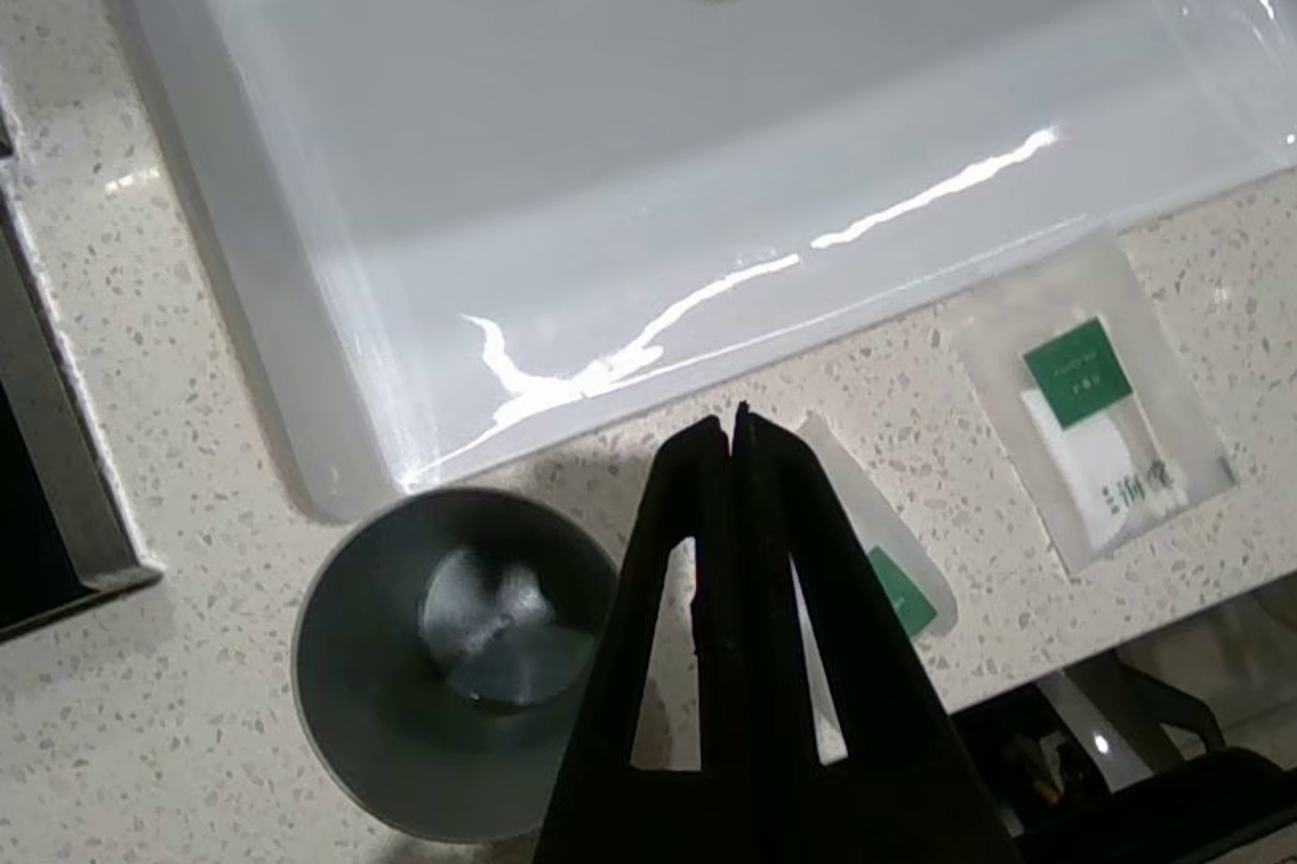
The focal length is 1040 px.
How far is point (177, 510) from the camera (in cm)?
33.2
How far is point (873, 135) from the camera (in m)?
0.502
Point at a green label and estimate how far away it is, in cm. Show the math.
Position in the image: (1077, 371)
Edge pixels: (1059, 335), (1099, 411)
Apparent span = √((1099 − 1059)² + (411 − 335)²) = 86 px
Actual span ≈ 2.8 cm
Depth = focal length × actual span ÷ apparent span = 1040 × 2.8 ÷ 86 = 33.9 cm
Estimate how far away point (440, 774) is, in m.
0.245
